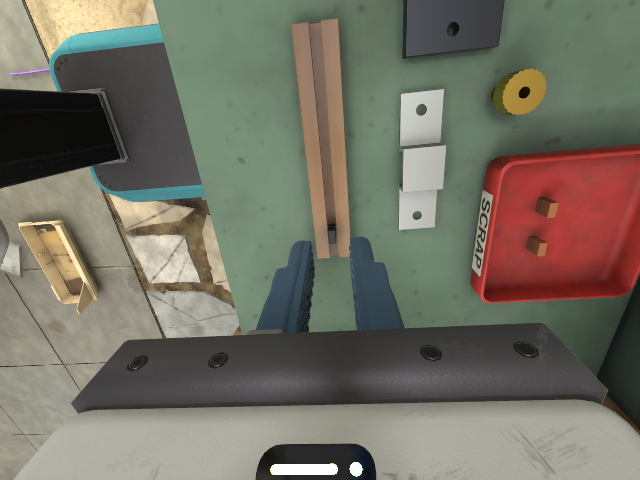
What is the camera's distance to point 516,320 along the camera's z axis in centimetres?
28.3

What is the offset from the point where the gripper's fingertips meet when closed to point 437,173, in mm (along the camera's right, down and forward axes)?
(80, -57, 49)

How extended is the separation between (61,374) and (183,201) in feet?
4.341

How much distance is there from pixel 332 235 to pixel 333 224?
0.013 meters

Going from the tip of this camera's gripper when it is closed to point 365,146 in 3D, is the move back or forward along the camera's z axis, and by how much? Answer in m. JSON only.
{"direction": "forward", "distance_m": 0.057}

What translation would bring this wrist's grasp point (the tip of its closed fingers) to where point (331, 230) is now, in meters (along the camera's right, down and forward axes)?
(0.003, -0.016, 0.067)

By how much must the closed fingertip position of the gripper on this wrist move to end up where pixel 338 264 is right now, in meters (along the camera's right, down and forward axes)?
(0.010, 0.014, 0.101)

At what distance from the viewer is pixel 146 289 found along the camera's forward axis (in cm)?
133.3

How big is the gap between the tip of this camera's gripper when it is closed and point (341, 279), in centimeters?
11.3

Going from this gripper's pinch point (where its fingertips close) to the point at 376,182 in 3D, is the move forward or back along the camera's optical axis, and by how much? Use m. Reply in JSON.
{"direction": "forward", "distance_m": 0.068}

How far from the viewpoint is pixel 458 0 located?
174 mm

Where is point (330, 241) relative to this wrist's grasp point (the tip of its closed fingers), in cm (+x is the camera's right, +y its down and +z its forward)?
(0.2, -0.7, 7.0)

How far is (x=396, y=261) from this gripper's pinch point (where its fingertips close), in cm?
11.6

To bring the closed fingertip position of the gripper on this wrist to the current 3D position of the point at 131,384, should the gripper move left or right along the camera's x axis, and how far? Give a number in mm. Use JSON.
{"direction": "left", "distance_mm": 50}

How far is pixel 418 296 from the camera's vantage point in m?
0.276

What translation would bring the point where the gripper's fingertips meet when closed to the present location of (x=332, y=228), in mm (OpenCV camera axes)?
(4, -17, 70)

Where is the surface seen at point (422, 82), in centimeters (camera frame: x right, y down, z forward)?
(7.1, -11.0, 20.1)

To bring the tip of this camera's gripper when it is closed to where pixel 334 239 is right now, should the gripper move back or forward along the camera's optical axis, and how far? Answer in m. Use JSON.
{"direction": "forward", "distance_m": 0.069}

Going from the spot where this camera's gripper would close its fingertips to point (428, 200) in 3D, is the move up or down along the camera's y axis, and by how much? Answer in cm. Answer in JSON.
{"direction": "up", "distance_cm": 4.0}
